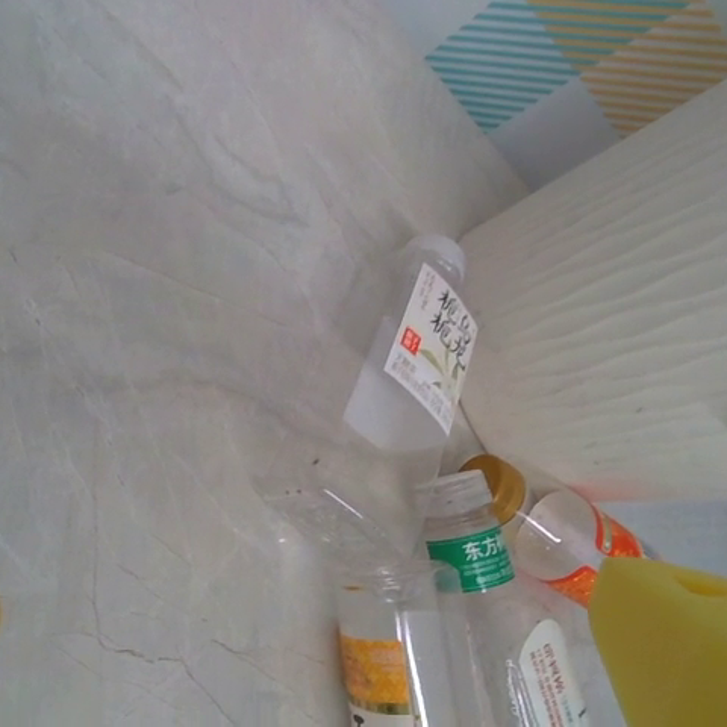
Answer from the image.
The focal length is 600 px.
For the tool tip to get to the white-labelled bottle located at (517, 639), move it 11 cm right, 17 cm down and 12 cm forward.
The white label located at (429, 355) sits 30 cm from the camera.
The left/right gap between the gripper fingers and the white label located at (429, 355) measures 7 cm right.
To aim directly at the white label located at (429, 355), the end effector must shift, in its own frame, down.
